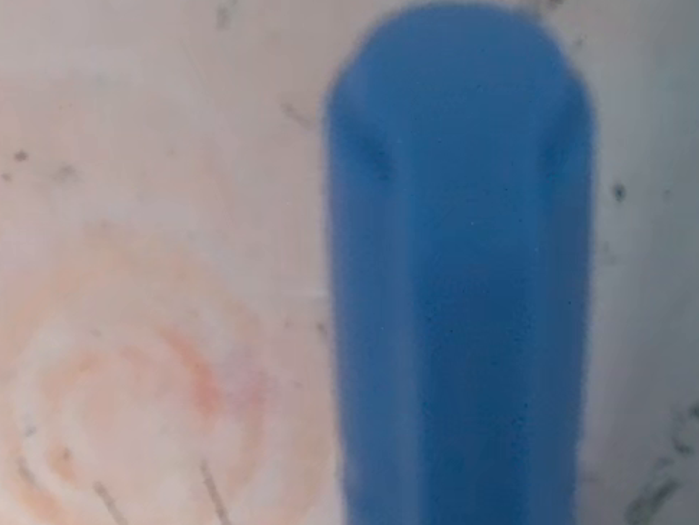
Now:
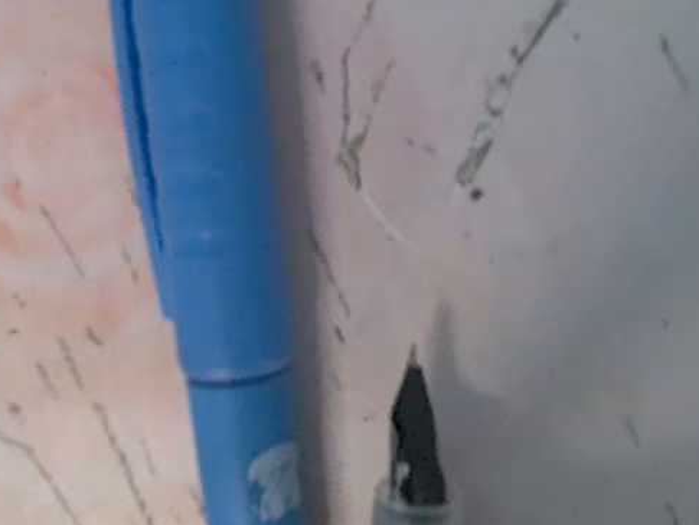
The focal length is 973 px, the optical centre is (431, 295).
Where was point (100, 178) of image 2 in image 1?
[168, 458]
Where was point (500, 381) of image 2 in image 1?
out of view
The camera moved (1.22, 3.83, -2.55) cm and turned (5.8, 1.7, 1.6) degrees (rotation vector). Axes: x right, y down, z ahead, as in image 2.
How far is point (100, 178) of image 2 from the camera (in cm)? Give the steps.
Match in image 1: (168, 458)
Lens distortion: small, but non-square pixels can throw off triangulation
Depth by eye ≈ 11.8 cm
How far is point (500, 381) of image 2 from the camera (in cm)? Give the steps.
Match in image 1: out of view, so can't triangulate
Depth by eye ≈ 11.2 cm
